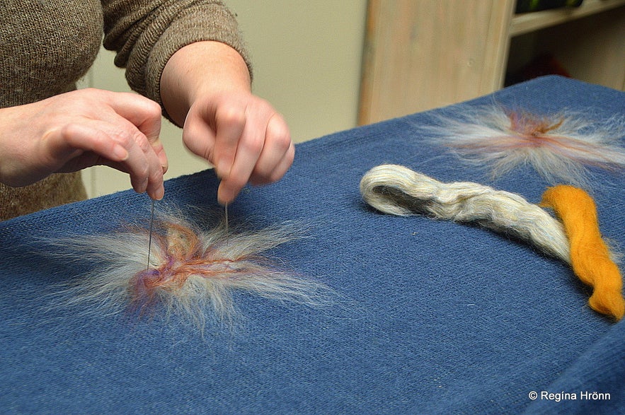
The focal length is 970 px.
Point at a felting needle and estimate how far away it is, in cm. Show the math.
Position in the image: (151, 233)
Edge pixels: (147, 269), (153, 199)
Size in pixels = sqrt((153 - 147)**2 + (269 - 199)**2) = 70 px
Physical size ~ 5.1 cm
Distance = focal length * physical size / size in pixels = 970 * 5.1 / 70 = 70.7 cm
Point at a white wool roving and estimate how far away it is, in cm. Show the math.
Position in the image: (463, 206)
Edge pixels: (363, 178), (565, 235)
Size in pixels = sqrt((565 - 363)**2 + (235 - 178)**2) = 210 px
Physical size ~ 16.3 cm
Distance = focal length * physical size / size in pixels = 970 * 16.3 / 210 = 75.3 cm
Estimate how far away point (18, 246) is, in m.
0.694
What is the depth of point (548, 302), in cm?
65.6
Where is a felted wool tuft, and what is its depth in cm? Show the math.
Position in the image: (185, 269)
Edge pixels: (64, 256), (334, 293)
Size in pixels = sqrt((334 - 64)**2 + (293 - 256)**2) = 273 px
Physical size ~ 19.1 cm
Distance = focal length * physical size / size in pixels = 970 * 19.1 / 273 = 67.9 cm
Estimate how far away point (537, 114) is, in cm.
98.1
